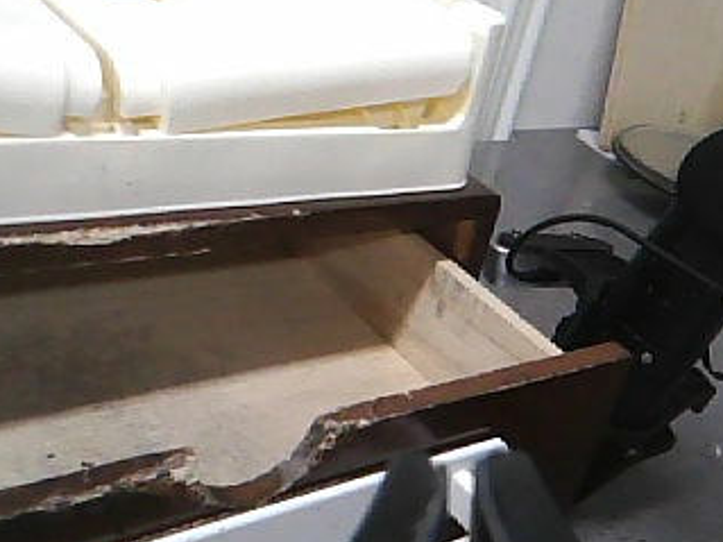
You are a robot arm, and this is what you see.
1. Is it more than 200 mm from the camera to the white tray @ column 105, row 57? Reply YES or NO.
YES
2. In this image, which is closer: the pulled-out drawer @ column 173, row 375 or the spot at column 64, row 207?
spot at column 64, row 207
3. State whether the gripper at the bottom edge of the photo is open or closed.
The gripper is nearly closed, with a small gap between its fingers.
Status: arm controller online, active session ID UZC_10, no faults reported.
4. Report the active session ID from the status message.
The active session ID is UZC_10.
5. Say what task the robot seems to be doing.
opening or closing a drawer
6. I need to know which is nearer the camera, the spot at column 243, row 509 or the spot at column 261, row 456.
spot at column 243, row 509
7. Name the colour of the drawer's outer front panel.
dark reddish brown
